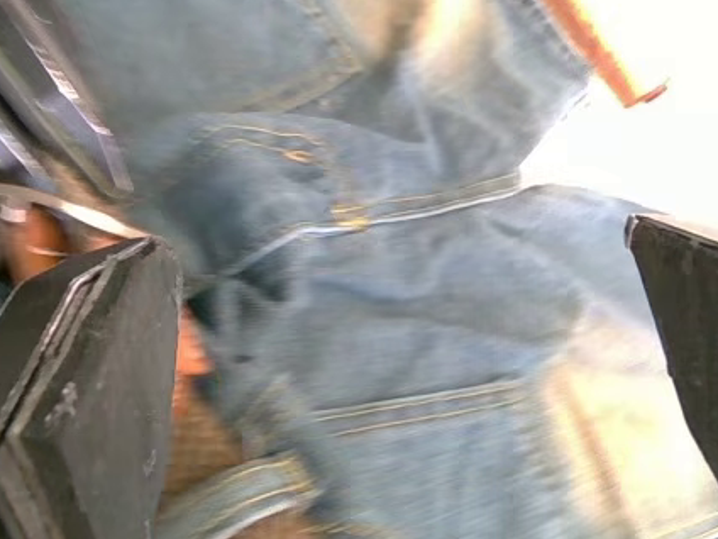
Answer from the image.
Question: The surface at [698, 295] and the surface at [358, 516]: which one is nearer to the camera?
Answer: the surface at [698, 295]

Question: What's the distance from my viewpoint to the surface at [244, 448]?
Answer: approx. 20 cm

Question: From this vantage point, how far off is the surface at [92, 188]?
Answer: approx. 16 cm

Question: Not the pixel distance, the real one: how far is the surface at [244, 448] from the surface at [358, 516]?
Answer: approx. 5 cm

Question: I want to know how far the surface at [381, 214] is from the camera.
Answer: approx. 27 cm

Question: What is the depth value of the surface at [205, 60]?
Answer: approx. 27 cm

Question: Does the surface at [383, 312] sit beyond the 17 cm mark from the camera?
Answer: yep

